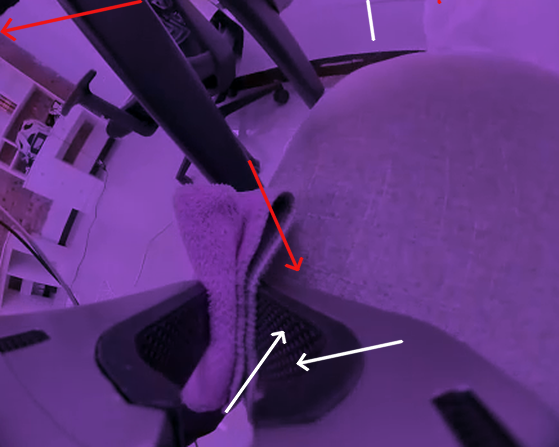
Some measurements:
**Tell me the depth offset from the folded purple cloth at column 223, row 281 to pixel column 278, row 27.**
3.2cm.

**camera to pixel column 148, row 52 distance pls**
Maybe 6.0cm.

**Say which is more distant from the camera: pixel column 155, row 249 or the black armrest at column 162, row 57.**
Pixel column 155, row 249, it's more distant.

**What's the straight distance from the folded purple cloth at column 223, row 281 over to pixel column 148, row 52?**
12.6cm or so.

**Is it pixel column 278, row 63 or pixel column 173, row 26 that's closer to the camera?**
Closer: pixel column 278, row 63

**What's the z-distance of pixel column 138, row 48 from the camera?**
Around 5.5cm.

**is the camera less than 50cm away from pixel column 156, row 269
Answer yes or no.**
no

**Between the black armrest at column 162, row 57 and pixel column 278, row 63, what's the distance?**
The distance is about 13.4cm.

